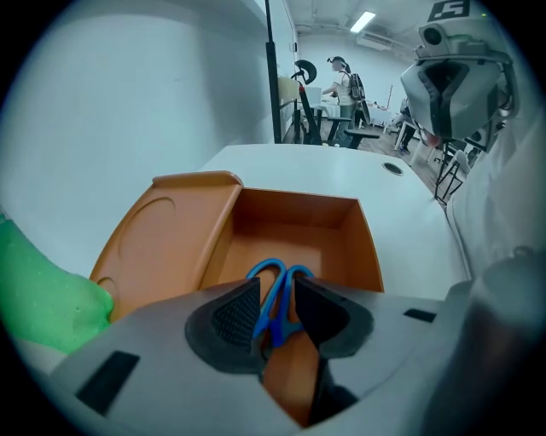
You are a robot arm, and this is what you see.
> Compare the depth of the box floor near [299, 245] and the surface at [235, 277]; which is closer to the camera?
surface at [235, 277]
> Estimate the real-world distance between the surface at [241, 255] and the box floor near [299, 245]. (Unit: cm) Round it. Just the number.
7
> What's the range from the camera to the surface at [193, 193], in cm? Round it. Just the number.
12
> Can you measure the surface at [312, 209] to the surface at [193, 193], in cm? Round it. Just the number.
13
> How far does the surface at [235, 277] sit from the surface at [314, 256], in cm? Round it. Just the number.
9
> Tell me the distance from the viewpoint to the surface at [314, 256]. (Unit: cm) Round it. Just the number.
14
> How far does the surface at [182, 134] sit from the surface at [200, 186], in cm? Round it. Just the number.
46
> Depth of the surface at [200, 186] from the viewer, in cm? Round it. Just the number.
13
